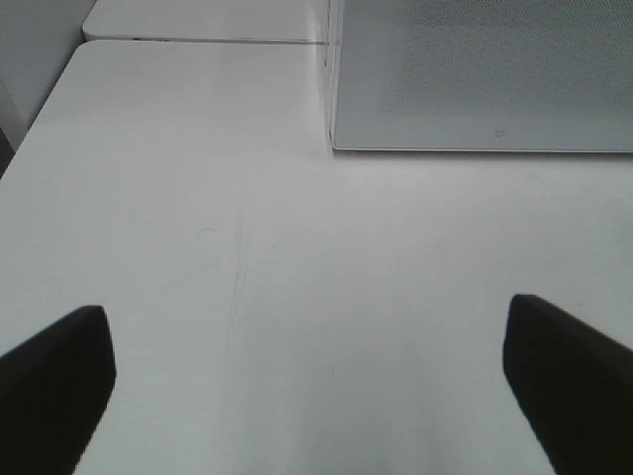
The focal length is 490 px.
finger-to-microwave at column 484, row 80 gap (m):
0.41
